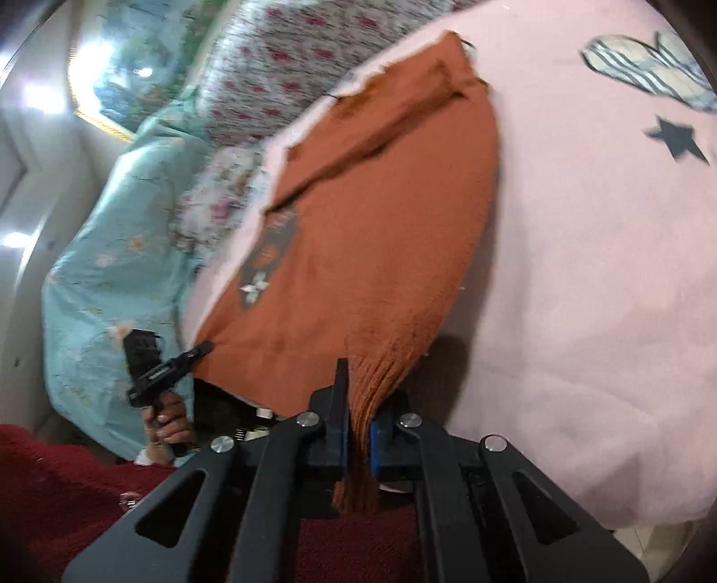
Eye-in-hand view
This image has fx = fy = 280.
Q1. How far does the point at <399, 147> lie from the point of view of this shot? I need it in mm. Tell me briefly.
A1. The estimated depth of the point at <399, 147> from the camera is 291mm.

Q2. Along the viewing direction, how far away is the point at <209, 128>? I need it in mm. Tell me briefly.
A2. Relative to the camera, the point at <209, 128> sits at a depth of 763mm.

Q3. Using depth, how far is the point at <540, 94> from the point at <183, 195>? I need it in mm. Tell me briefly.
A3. The Euclidean distance from the point at <540, 94> to the point at <183, 195> measures 1017mm.

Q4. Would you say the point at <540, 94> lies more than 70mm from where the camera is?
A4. Yes.

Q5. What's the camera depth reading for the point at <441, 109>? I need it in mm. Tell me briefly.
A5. The camera is separated from the point at <441, 109> by 252mm.

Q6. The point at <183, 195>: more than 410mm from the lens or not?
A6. Yes.

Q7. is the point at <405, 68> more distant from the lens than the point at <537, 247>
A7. Yes.

